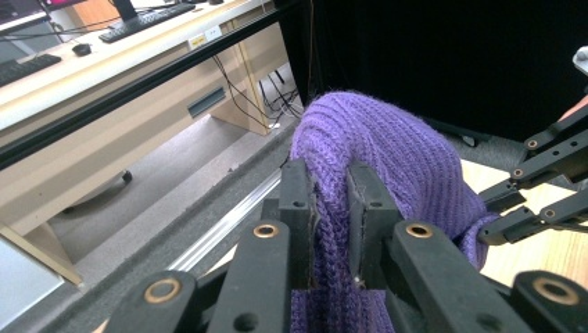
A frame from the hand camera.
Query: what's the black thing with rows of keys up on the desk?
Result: a computer keyboard
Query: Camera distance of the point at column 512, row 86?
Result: 113.0 centimetres.
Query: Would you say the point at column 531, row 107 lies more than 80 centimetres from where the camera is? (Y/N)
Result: Y
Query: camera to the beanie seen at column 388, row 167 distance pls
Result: About 12.9 centimetres from the camera.
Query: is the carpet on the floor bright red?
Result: no, it's grey
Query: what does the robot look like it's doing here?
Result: it seems to be handling a piece of knitted fabric with its grippers.
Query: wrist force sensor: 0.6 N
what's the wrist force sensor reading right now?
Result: 0.6 N
